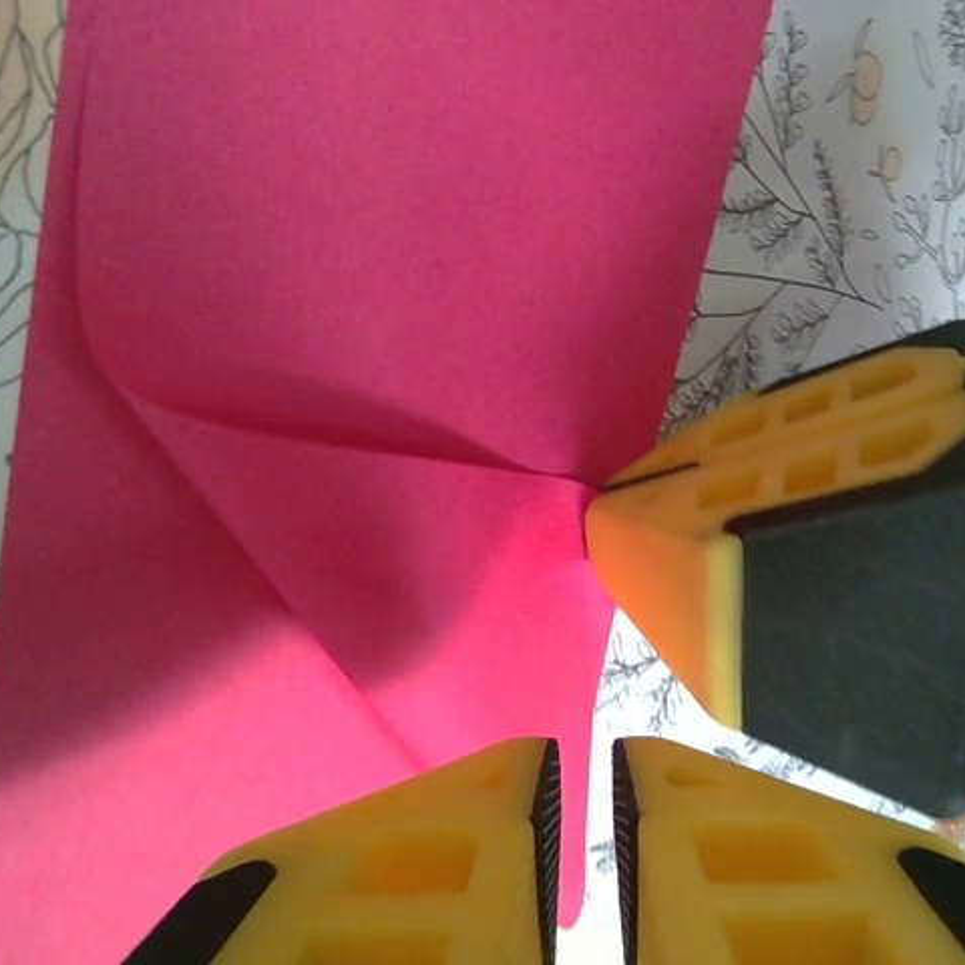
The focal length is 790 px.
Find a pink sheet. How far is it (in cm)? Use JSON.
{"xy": [370, 262], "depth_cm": 10.3}
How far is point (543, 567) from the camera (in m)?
0.134
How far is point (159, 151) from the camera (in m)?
0.085
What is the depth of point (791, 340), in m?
0.163
